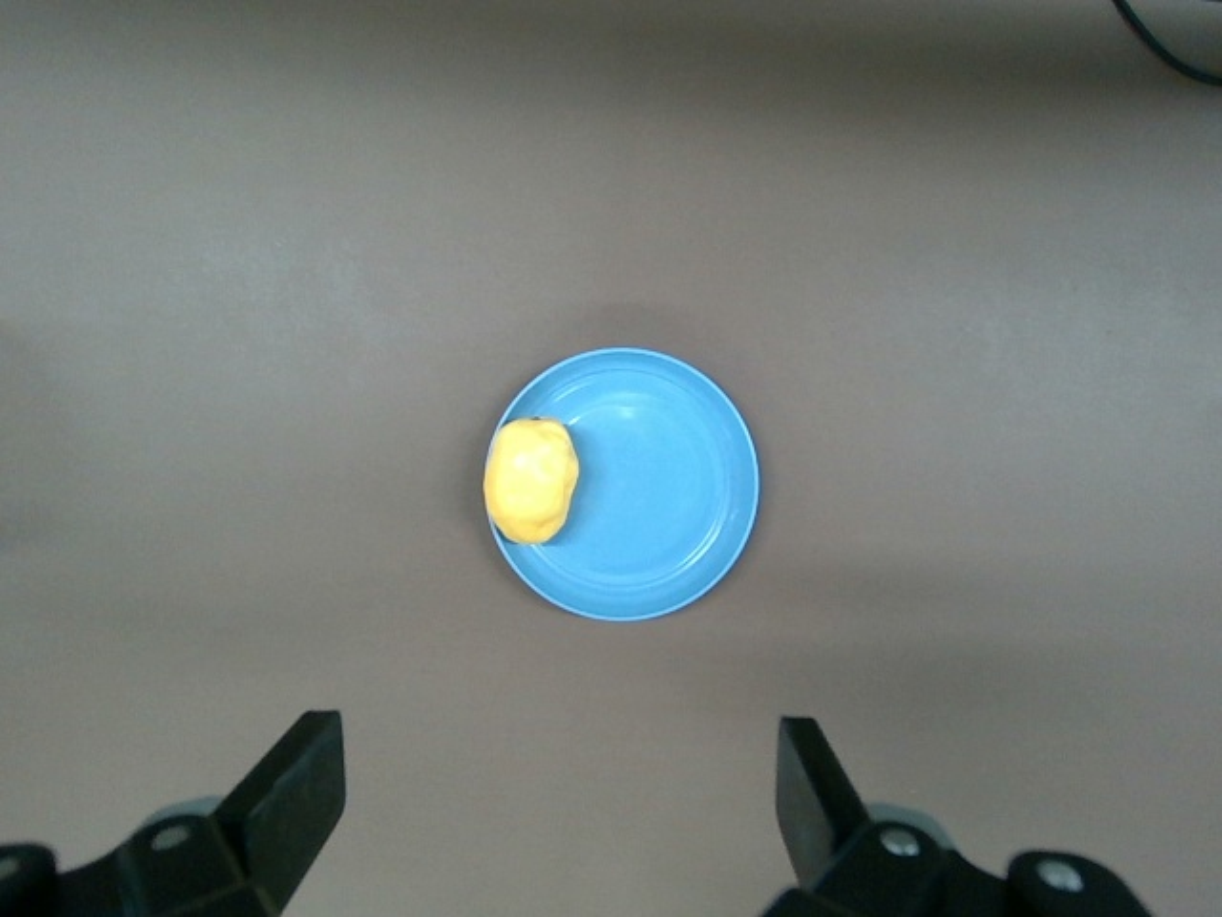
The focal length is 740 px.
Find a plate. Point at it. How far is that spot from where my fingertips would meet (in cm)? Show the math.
Where the fingertips would meet: pixel (567, 730), depth ≈ 16.4 cm
Plate: pixel (663, 507), depth ≈ 55.1 cm
Forward = object depth - fingertip depth = 55.1 - 16.4 = 38.7 cm
Right of the fingertips ≈ 4.6 cm
Down from the fingertips ≈ -2.6 cm
Distance = sqrt(forward^2 + right^2 + down^2) = sqrt(38.7^2 + 4.6^2 + (-2.6)^2) = 39.1 cm
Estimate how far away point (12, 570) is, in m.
0.55
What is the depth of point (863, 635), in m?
0.55
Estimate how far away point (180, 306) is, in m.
0.54
